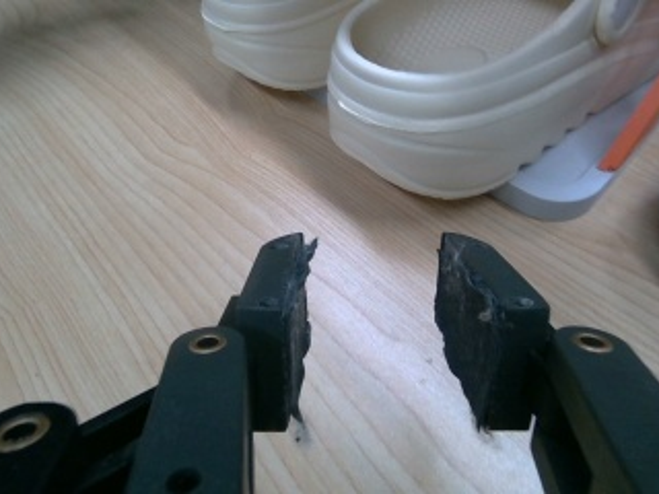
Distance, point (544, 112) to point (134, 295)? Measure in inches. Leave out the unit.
7.1

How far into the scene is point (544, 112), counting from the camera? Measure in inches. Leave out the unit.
6.4

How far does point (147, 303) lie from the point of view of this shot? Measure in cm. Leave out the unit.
19.0

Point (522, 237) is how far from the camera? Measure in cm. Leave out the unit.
18.4

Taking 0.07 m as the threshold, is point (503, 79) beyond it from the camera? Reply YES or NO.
YES

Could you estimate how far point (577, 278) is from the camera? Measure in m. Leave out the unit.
0.171

